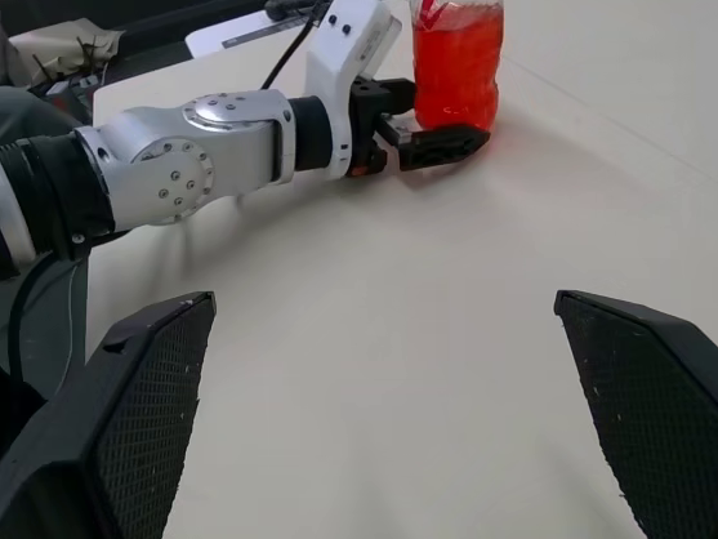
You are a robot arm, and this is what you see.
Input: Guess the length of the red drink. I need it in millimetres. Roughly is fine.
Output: Around 79 mm
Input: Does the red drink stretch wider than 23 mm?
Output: Yep
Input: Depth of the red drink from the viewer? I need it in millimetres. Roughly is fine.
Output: Around 328 mm
